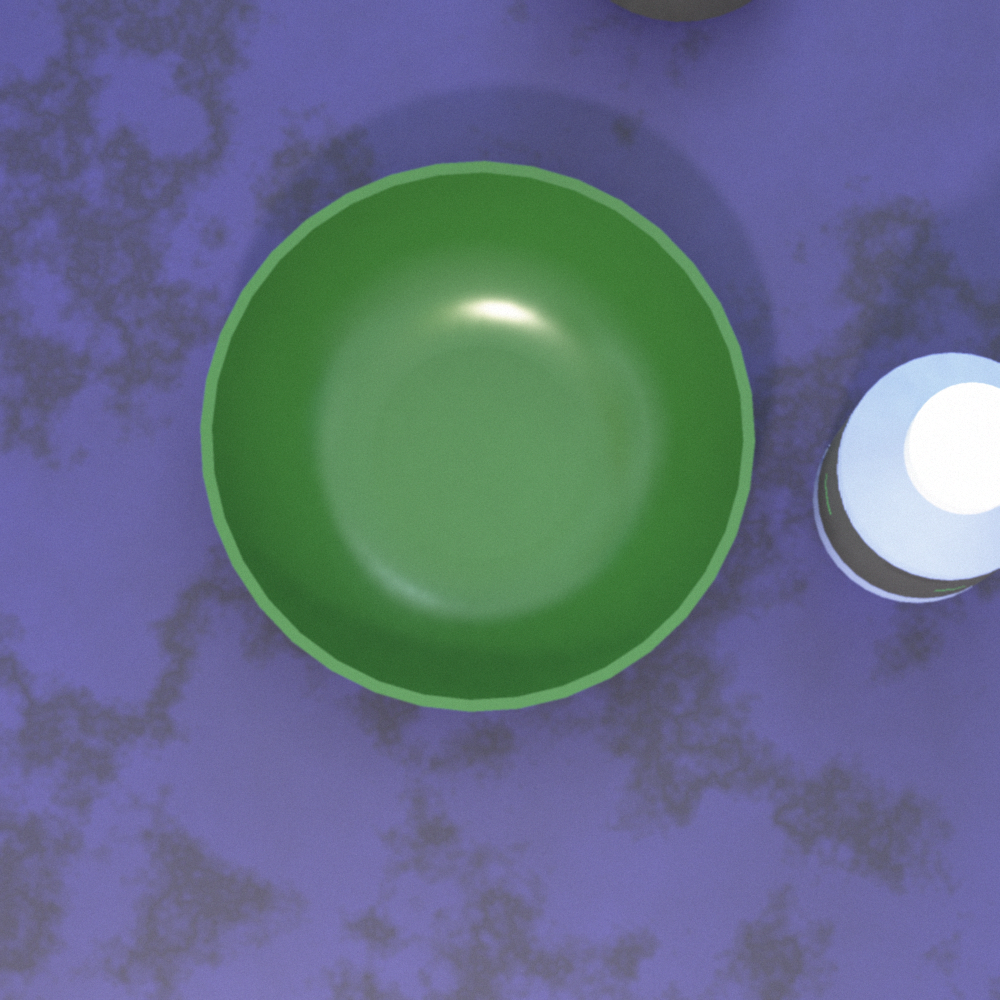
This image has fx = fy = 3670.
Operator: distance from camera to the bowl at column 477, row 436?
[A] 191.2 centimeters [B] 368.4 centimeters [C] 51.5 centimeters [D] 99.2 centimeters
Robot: D
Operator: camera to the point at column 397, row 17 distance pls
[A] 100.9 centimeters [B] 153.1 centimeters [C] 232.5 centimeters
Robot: A
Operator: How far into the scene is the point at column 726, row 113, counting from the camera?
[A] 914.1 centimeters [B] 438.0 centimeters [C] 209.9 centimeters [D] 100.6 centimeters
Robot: D
